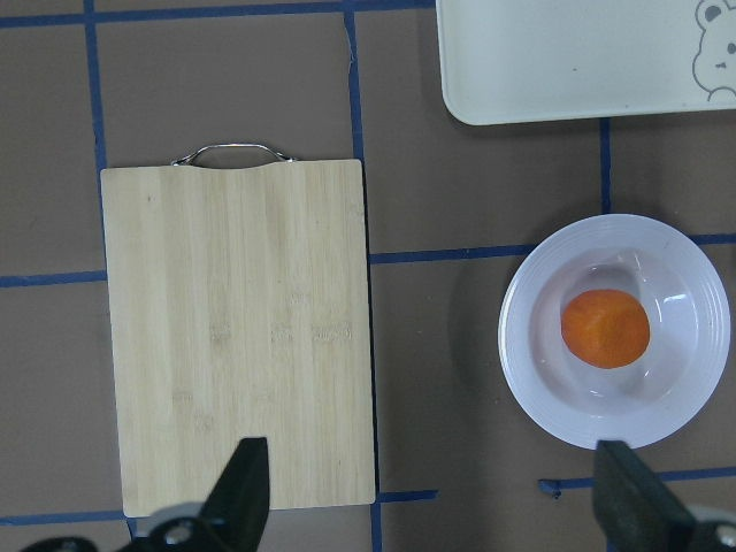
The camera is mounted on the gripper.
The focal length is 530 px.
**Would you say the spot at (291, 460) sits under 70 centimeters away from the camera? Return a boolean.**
True

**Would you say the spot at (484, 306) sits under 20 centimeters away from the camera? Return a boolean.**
False

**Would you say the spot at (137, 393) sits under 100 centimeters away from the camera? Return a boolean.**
True

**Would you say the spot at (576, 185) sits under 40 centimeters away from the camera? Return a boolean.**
False

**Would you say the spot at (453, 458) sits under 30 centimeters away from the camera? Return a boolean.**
False

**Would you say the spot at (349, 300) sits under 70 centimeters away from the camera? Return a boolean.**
True

